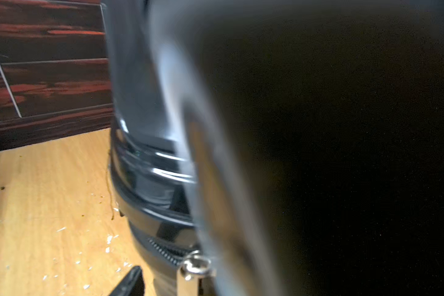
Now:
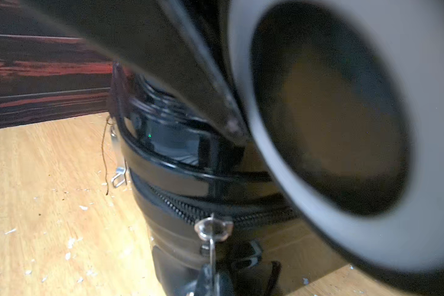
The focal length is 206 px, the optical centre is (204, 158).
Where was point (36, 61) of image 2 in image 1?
[72, 81]
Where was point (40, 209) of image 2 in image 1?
[83, 211]
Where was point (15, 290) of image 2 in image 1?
[69, 276]
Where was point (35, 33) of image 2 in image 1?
[71, 58]
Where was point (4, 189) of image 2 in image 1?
[53, 194]
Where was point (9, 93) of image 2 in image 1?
[51, 110]
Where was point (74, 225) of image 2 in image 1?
[111, 225]
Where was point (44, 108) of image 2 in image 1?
[79, 122]
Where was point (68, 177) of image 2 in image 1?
[103, 183]
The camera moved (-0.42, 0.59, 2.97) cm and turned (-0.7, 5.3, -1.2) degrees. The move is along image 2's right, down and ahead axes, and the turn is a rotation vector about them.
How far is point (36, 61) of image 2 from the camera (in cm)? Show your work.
In image 1: (72, 81)
Lens distortion: small, but non-square pixels can throw off triangulation
Depth ≈ 45.5 cm
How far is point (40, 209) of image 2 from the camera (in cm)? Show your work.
In image 1: (83, 211)
Lens distortion: small
With the camera's turn undone = (83, 211) rotated by (0.7, -5.3, 1.2) degrees = (55, 209)
Disparity in x = 55 − 40 = 15 px
Pixels from centre = 55 − 204 = -149 px
Depth = (focal length × move right − pixels from centre × move ahead) / disparity = (206 × (-0.42) − (-149) × 2.97) / 15 = (-86.52 − (-442.53)) / 15 = 356.01 / 15 = 23.7 cm
